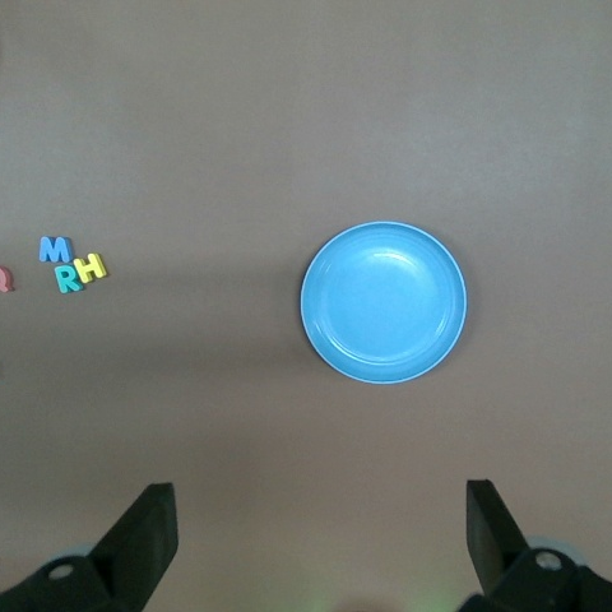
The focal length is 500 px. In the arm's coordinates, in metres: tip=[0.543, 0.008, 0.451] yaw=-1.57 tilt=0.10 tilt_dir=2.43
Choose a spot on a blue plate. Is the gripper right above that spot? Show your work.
Blue plate: at (384, 298)
Spot straight below the gripper: (365, 286)
Offset right in the picture ≈ 0.023 m
Offset up in the picture ≈ -0.015 m
Picture right, in the arm's axes = (cos(yaw), sin(yaw)) = (cos(-1.57), sin(-1.57)) = (0.001, -1.000)
Picture up, in the arm's axes = (-sin(yaw), cos(yaw)) = (1.000, 0.001)
Move = offset right * picture right + offset up * picture up = 0.023 * (0.001, -1.000) + (-0.015) * (1.000, 0.001) = (-0.015, -0.023) m
Goal = tip + move = (0.543, 0.008) + (-0.015, -0.023) = (0.528, -0.015) m
Length of the move = sqrt((-0.015)^2 + (-0.023)^2) = 0.027 m
Lined up (within 0.02 m)? 0.027 >= 0.02, so no
